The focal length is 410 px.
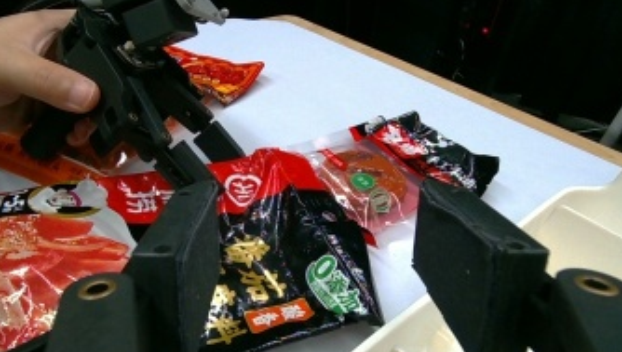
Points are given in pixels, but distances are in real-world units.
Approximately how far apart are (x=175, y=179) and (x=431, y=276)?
179mm

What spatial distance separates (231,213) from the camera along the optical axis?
0.247m

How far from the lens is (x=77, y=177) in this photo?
0.887 feet

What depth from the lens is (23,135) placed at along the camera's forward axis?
0.264 meters

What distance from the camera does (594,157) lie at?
1.277ft

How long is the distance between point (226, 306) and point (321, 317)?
0.155 ft

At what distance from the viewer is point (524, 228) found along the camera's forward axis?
0.708 ft

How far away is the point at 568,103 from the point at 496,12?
539 millimetres

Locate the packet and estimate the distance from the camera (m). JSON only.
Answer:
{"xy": [280, 265], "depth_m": 0.225}

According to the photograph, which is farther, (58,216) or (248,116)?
(248,116)

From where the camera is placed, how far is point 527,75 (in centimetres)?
202.6

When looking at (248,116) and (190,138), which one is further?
(248,116)

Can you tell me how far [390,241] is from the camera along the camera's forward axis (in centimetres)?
27.1

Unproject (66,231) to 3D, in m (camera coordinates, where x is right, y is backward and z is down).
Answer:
(-0.124, -0.196, 0.028)

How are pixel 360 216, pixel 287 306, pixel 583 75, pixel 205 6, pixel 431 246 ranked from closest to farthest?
pixel 431 246 → pixel 287 306 → pixel 205 6 → pixel 360 216 → pixel 583 75

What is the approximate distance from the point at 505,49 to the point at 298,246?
5.025 feet

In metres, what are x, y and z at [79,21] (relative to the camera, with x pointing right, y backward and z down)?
(-0.130, -0.217, -0.087)

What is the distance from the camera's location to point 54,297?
0.167 meters

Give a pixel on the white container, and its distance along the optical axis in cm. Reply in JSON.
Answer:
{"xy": [604, 237], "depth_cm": 20.6}
